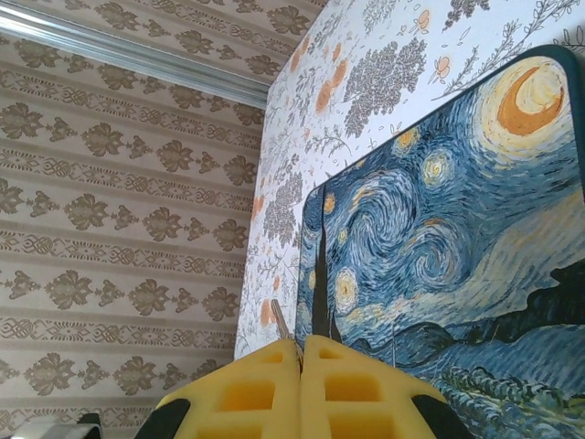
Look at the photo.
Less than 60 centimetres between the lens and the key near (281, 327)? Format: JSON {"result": true}
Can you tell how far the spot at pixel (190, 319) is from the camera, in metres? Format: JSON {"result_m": 0.696}
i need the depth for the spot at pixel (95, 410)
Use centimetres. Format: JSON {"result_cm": 61.6}
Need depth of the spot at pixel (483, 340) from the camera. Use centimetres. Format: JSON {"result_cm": 10.4}
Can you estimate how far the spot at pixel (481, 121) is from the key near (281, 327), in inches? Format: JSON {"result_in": 14.7}
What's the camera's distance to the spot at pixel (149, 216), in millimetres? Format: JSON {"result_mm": 694}
